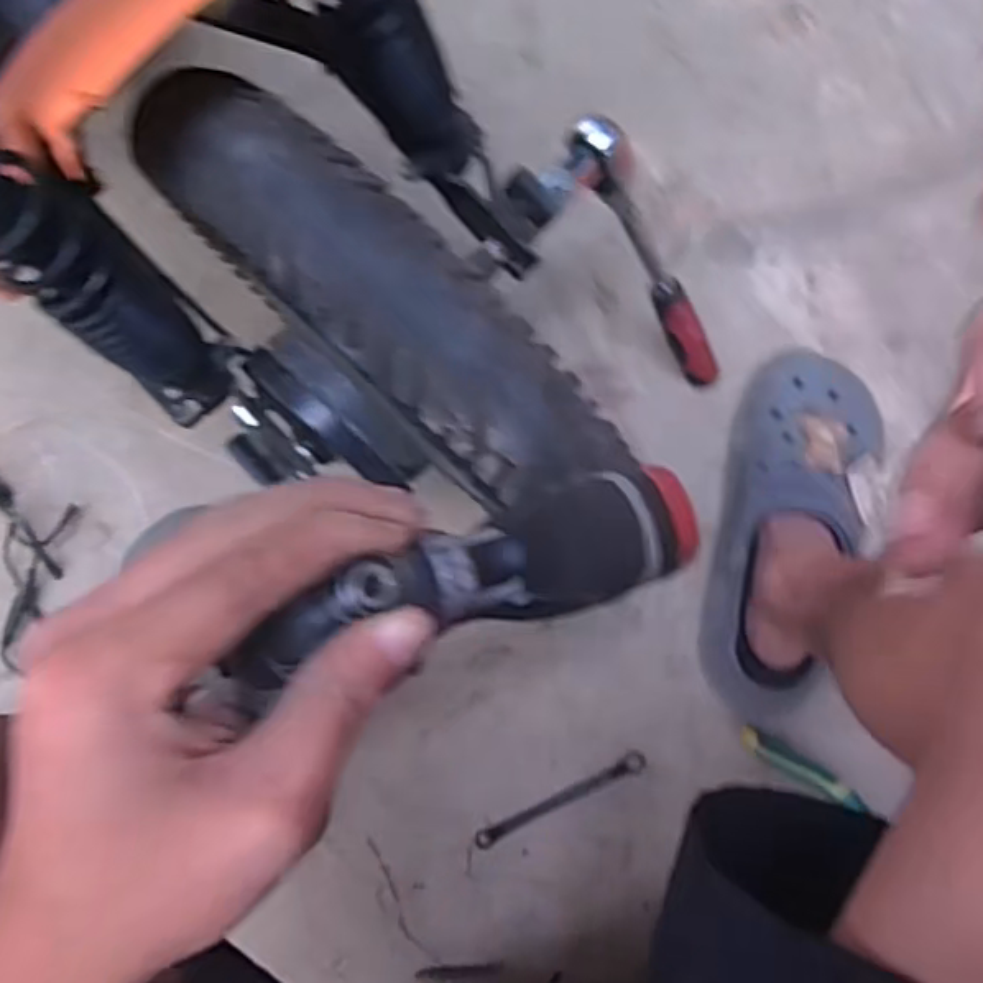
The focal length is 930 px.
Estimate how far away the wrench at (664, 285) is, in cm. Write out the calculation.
Edge pixels: (585, 116), (695, 385)
Physical span across the view ≈ 20.6 cm
Span in the image = √((695 - 585)² + (385 - 116)²) = 291 px
Depth = focal length × physical span / span in the image = 930 × 20.6 / 291 = 65.8 cm
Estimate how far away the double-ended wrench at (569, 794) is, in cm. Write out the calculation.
Edge pixels: (475, 845), (645, 757)
Physical span across the view ≈ 14.7 cm
Span in the image = √((645 - 475)² + (845 - 757)²) = 191 px
Depth = focal length × physical span / span in the image = 930 × 14.7 / 191 = 71.6 cm
